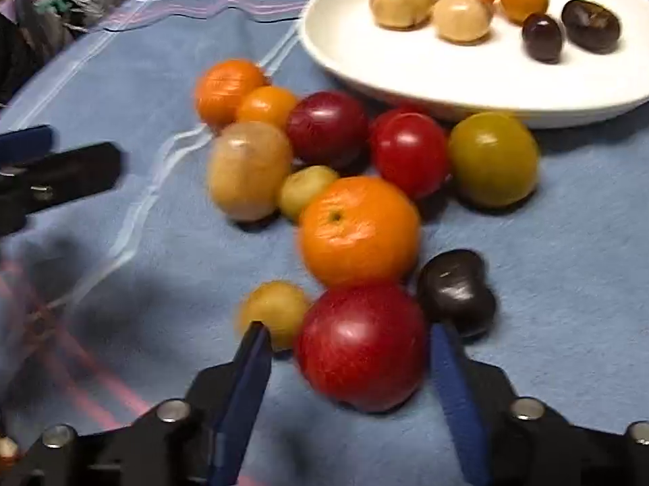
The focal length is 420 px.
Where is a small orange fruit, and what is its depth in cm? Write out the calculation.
Position in the image: (359, 231)
Opposite edges: (297, 236), (419, 224)
Size in the image = sqrt((419 - 297)^2 + (236 - 224)^2) = 123 px
Actual size ≈ 4.3 cm
Distance = focal length * actual size / size in the image = 420 * 4.3 / 123 = 14.7 cm
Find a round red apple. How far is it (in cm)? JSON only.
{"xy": [363, 340], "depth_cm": 11.0}
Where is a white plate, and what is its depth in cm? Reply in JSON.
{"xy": [457, 82], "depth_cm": 22.5}
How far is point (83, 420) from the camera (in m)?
0.126
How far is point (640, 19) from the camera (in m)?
0.216
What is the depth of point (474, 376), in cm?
8.9
